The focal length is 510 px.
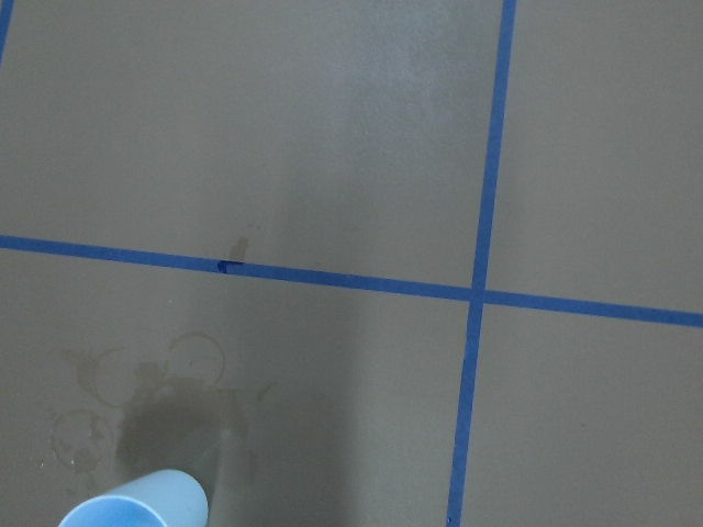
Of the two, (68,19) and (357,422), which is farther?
(68,19)

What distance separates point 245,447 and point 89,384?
12.7 cm

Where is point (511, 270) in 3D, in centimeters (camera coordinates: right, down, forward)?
(11.7, 0.6, 37.1)

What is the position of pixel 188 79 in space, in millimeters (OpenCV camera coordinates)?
(-127, -142, 394)

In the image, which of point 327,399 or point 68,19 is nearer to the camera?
point 327,399

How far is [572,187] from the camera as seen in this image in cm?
37.4

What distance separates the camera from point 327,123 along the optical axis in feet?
1.266

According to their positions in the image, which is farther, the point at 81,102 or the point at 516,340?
the point at 81,102

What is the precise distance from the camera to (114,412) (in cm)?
37.6

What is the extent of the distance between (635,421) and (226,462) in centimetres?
29.4

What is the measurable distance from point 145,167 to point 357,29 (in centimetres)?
19.5

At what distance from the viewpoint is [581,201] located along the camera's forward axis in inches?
14.66

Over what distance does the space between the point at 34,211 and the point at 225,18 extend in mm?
211

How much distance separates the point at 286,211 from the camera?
38.2cm

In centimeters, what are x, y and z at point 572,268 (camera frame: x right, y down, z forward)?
(16.1, 0.5, 36.9)

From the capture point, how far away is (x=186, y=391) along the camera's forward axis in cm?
37.4

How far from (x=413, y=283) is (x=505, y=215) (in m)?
0.085

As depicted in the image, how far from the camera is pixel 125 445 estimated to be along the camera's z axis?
37.3 centimetres

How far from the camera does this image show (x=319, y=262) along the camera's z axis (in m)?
0.378

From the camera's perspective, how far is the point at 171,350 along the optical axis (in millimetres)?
377

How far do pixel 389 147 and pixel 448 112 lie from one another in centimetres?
5.2
